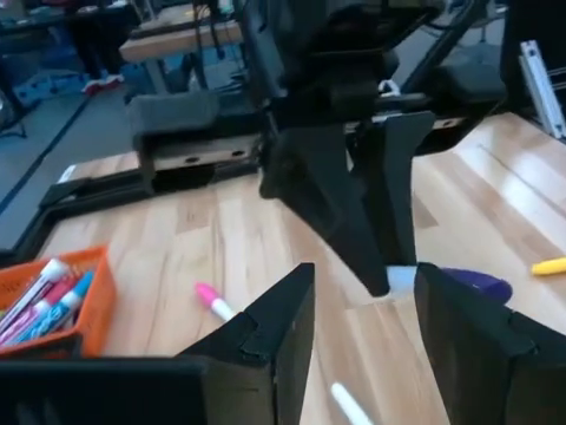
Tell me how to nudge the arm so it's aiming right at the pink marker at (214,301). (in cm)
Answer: 12.7 centimetres left, 15.0 centimetres down
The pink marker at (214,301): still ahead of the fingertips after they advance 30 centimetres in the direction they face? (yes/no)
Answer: no
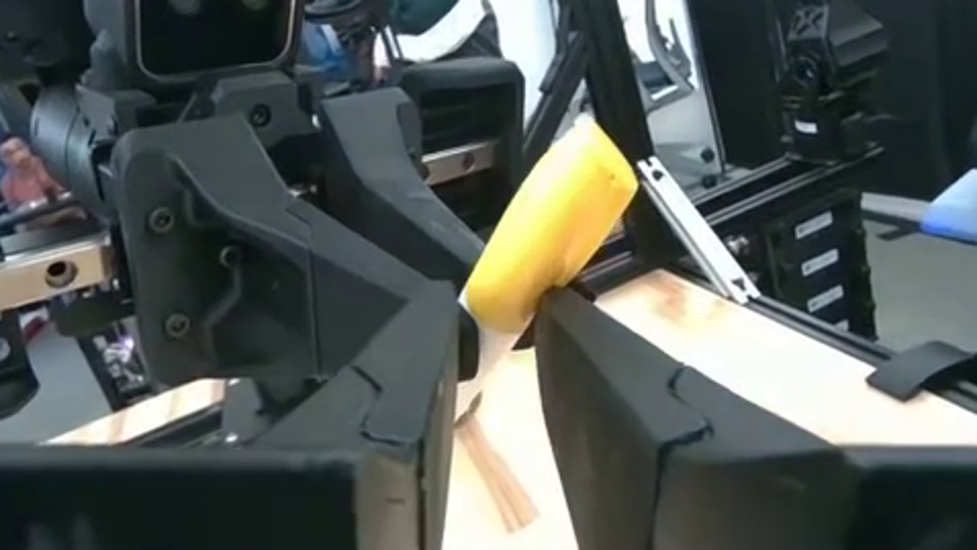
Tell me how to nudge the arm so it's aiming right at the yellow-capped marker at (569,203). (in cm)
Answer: 0.8 centimetres right, 2.3 centimetres up
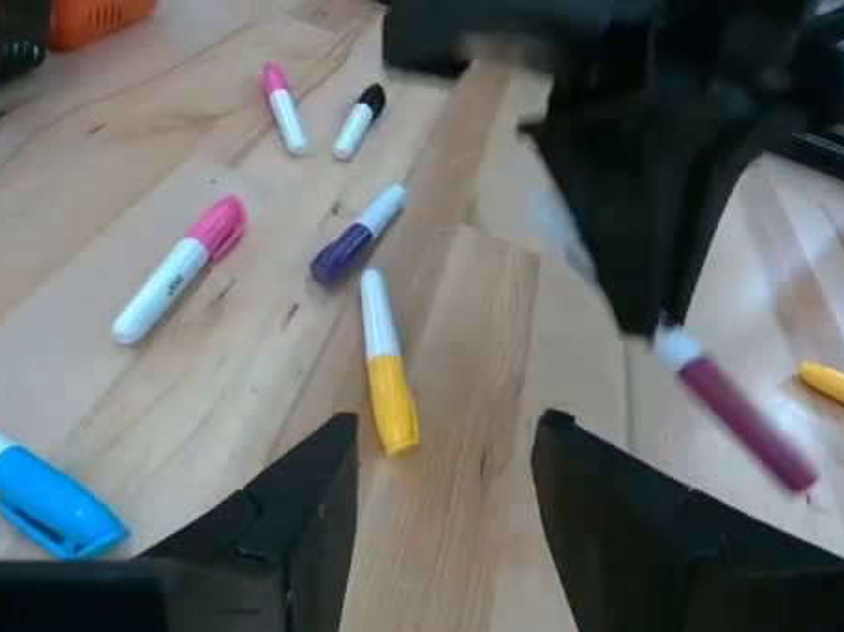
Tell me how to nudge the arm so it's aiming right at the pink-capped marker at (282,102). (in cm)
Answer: 7.2 centimetres left, 6.5 centimetres up
